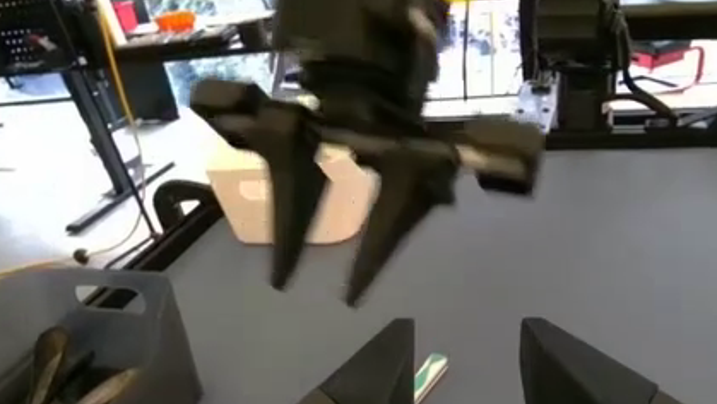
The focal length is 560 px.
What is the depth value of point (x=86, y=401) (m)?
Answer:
0.351 m
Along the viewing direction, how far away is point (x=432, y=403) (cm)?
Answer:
31.6 cm
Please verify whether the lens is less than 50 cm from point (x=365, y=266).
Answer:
yes
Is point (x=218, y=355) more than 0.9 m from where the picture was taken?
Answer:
no
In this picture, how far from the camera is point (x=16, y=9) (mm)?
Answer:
2173 mm
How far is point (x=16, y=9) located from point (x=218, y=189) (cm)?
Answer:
211.5 cm
